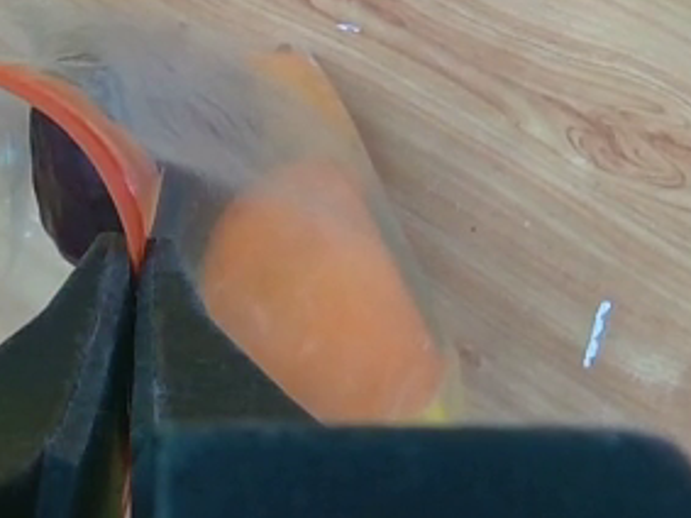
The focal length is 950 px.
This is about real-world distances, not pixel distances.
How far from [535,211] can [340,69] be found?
0.319 feet

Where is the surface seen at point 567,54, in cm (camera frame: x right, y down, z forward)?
(9.0, -8.4, 40.1)

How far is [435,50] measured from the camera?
403 millimetres

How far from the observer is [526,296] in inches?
15.36

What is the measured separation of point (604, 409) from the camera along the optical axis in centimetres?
38.4

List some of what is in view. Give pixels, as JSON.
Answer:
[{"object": "zipper", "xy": [50, 94]}]

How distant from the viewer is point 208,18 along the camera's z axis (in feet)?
1.339

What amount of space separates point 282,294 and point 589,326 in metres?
0.160

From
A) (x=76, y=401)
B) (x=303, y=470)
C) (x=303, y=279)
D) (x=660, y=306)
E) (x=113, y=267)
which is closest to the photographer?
(x=303, y=470)

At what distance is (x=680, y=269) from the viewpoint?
0.390 m

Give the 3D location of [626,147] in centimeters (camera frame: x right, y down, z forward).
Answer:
(10.9, -4.5, 39.6)

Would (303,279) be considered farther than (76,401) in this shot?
Yes

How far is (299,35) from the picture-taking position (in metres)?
0.405

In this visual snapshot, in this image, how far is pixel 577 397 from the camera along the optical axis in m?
0.385

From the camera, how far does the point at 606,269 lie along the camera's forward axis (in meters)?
0.391

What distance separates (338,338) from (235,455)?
0.239m

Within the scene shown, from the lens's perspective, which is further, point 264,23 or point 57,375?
point 264,23

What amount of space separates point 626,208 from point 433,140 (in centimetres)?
7.8
